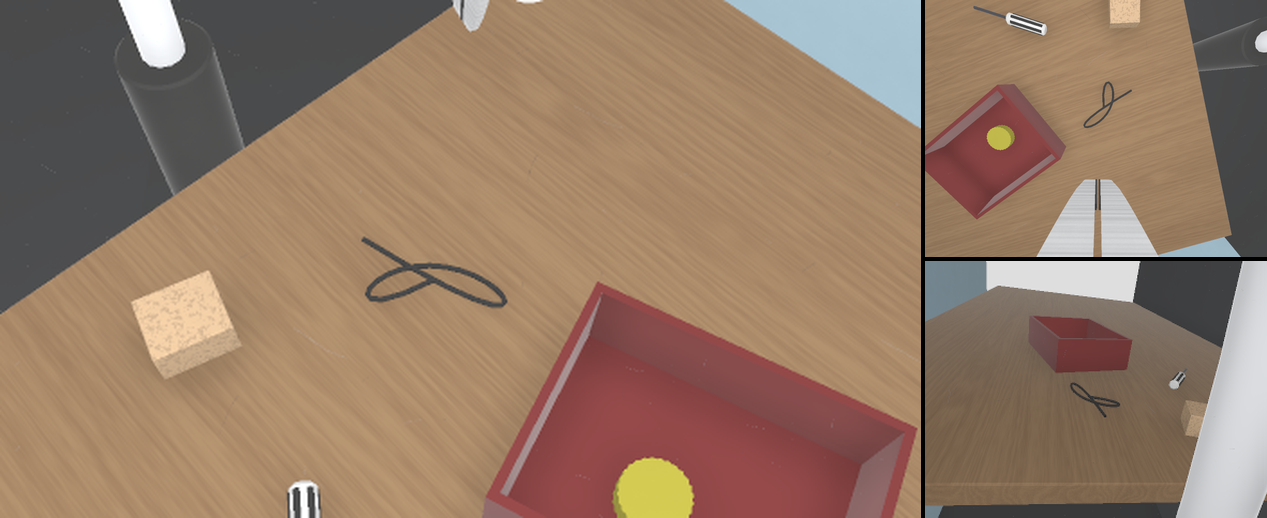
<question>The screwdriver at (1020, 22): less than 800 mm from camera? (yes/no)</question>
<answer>yes</answer>
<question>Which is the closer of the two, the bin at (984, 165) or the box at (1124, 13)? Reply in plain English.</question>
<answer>Between the box at (1124, 13) and the bin at (984, 165), the nearer to the camera turns out to be the box.</answer>
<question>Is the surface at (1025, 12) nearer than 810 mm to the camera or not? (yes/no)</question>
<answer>yes</answer>
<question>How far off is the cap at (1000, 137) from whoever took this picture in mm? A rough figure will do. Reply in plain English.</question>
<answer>The camera sees the cap at (1000, 137) at a depth of 414 mm.</answer>
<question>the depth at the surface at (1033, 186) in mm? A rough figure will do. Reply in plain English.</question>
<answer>From the viewpoint of this photo, the surface at (1033, 186) is 470 mm away.</answer>
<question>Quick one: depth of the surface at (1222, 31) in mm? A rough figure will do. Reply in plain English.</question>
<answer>In camera coordinates, the surface at (1222, 31) has a depth of 1225 mm.</answer>
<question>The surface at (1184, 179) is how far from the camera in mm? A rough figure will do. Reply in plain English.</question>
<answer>The depth of the surface at (1184, 179) is 465 mm.</answer>
